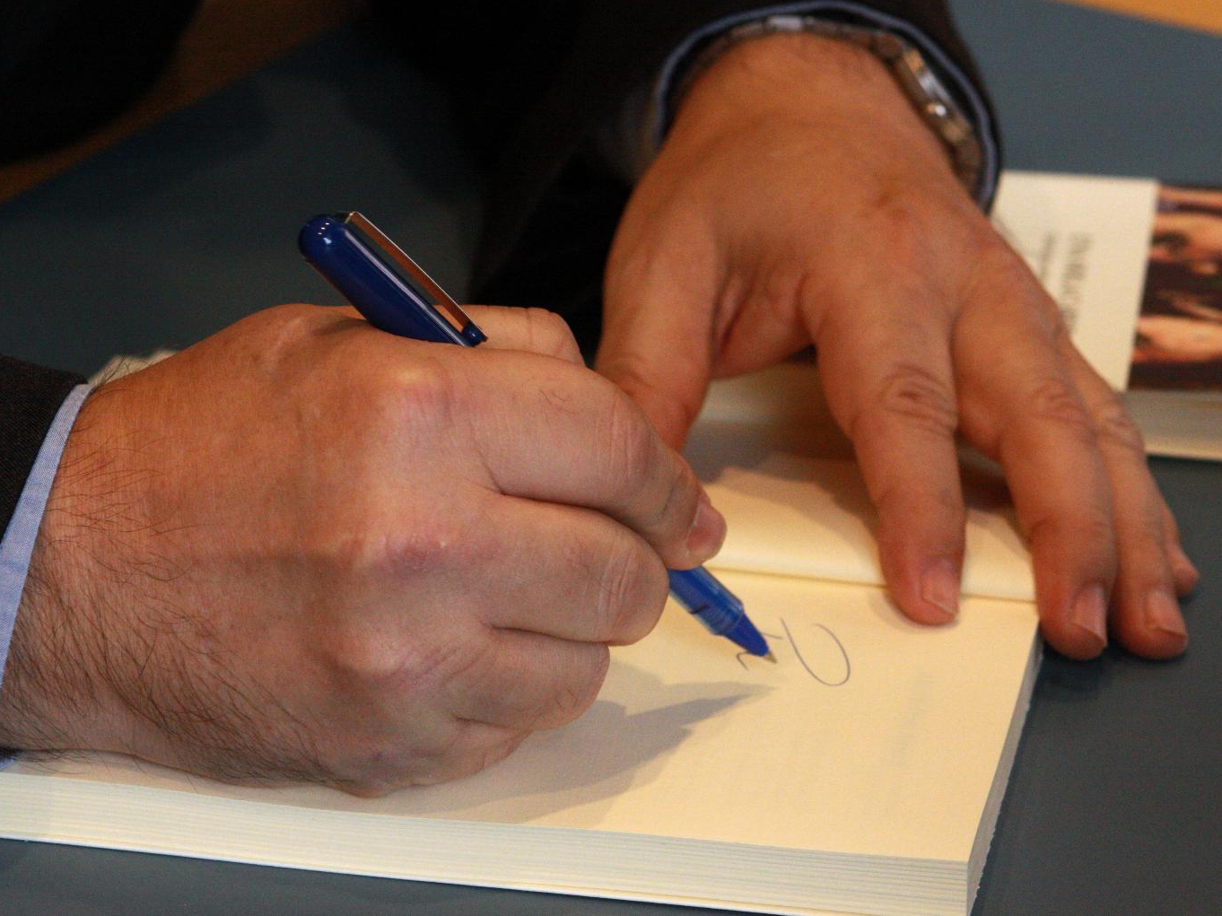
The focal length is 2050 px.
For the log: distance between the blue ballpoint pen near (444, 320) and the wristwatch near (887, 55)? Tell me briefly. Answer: From the blue ballpoint pen near (444, 320) to the wristwatch near (887, 55) it is 20.5 cm.
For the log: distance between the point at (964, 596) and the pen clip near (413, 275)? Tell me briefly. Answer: From the point at (964, 596) to the pen clip near (413, 275) it is 13.4 cm.
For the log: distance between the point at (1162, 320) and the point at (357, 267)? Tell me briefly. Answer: From the point at (1162, 320) to the point at (357, 267) it is 23.0 cm.
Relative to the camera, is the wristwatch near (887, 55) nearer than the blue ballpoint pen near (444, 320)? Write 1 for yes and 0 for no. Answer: 0
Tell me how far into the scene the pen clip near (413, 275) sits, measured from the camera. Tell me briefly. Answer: The pen clip near (413, 275) sits 34.3 cm from the camera.
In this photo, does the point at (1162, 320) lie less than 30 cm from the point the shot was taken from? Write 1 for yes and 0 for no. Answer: 0
